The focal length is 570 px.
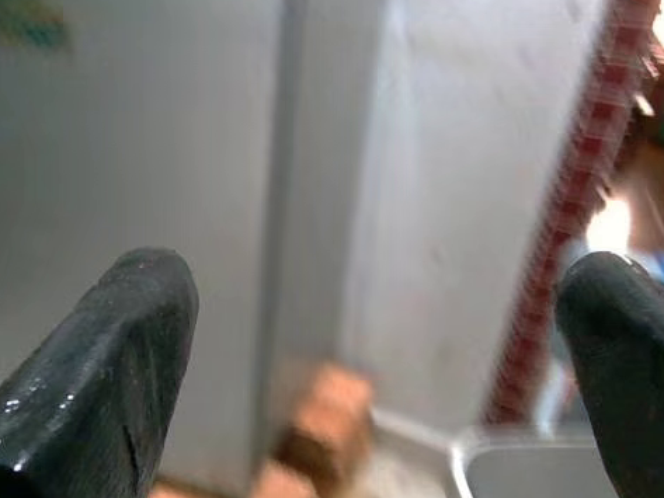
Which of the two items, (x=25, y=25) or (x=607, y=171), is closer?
(x=25, y=25)

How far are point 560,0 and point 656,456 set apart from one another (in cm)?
88.8

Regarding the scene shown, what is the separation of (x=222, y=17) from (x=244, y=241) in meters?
0.23

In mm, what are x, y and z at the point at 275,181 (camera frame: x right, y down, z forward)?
(-61, -73, 617)

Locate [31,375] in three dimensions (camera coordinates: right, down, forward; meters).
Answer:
(-0.033, 0.014, 0.061)

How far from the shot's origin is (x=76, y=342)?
0.07 metres

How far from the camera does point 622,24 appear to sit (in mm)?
784

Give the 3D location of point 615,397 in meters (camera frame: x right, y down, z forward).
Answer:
(0.042, 0.022, 0.082)

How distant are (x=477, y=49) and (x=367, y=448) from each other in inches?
31.47

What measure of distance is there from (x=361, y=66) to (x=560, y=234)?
16.10 inches

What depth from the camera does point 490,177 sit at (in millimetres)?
927

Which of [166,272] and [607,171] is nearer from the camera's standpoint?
[166,272]

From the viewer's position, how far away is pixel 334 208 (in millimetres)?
878

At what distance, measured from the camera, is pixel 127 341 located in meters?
0.07

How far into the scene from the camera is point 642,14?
2.527 feet

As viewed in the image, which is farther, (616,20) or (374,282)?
(374,282)

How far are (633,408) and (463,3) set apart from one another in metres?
0.90

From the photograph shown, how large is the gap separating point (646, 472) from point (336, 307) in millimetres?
998

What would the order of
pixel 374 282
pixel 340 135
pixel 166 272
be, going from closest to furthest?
pixel 166 272 < pixel 340 135 < pixel 374 282

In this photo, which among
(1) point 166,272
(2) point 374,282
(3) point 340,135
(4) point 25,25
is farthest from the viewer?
(2) point 374,282

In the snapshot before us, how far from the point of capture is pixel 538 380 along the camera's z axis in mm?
994

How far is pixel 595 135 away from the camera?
0.84 m

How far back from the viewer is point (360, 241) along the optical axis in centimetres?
105.4
